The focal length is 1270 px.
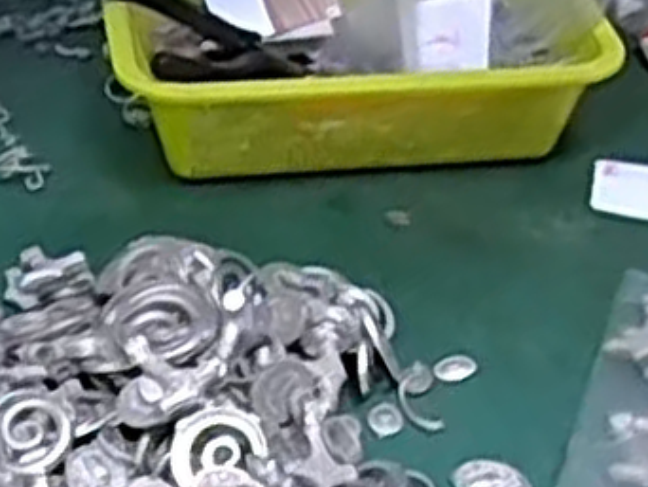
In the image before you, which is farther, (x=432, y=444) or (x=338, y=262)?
(x=338, y=262)

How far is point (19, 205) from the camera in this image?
67.6 centimetres

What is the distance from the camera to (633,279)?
0.636 meters

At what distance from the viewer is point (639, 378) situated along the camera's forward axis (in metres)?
0.565

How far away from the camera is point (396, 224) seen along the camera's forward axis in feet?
2.183

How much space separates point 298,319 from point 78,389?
0.098m

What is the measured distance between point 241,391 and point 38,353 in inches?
3.35

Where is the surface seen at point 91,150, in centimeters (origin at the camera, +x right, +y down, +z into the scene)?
(-13.0, -5.2, 71.4)

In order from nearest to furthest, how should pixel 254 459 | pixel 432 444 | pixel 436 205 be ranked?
pixel 254 459, pixel 432 444, pixel 436 205

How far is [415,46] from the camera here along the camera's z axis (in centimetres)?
71.2

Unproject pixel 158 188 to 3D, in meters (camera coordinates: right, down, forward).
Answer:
(-0.090, -0.030, 0.690)

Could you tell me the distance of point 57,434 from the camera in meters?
0.498

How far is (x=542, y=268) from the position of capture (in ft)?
2.110

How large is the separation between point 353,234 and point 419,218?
0.039m

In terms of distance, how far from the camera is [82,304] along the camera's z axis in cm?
57.4

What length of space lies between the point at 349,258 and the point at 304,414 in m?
0.133

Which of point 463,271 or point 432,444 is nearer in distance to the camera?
point 432,444

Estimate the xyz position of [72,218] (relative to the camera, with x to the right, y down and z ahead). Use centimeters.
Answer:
(-13.2, -1.3, 67.0)

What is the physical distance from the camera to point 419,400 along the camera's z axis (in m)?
0.559

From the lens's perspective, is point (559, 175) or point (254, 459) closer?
point (254, 459)

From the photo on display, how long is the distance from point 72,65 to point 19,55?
0.112 feet

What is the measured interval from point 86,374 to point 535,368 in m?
0.203

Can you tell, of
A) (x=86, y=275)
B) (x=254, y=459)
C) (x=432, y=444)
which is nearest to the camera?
(x=254, y=459)
